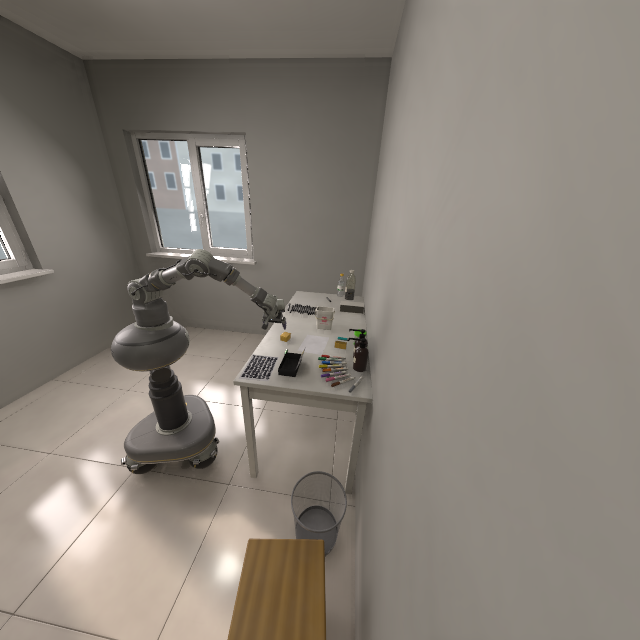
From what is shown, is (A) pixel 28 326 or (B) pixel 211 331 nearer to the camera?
(A) pixel 28 326

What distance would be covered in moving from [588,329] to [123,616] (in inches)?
68.09

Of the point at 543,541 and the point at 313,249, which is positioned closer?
the point at 543,541

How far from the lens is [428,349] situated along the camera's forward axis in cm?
46.8

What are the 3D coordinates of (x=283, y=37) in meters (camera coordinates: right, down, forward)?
(-0.261, -2.019, 1.752)

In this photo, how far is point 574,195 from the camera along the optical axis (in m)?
0.19

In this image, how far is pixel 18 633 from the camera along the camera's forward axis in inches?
36.60

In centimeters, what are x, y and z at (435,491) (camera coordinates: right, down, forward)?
(17.7, 26.3, 37.6)

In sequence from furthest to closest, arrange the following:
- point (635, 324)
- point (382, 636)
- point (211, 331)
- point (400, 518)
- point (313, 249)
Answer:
point (211, 331) → point (313, 249) → point (382, 636) → point (400, 518) → point (635, 324)

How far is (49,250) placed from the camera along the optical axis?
207.9cm

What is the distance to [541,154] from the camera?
225mm

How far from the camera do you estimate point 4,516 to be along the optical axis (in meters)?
1.26

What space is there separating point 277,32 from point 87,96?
6.287 ft

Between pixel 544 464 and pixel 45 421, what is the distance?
9.118ft

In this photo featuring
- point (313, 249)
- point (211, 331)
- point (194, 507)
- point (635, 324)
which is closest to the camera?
point (635, 324)

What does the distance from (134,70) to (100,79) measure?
0.36 m

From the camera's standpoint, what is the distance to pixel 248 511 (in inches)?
52.47

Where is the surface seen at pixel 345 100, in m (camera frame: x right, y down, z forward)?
(0.214, -1.844, 2.059)

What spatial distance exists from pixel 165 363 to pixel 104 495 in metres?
0.90

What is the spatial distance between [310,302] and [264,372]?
1029 mm

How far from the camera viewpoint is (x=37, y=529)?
47.96 inches

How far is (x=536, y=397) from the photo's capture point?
204 millimetres
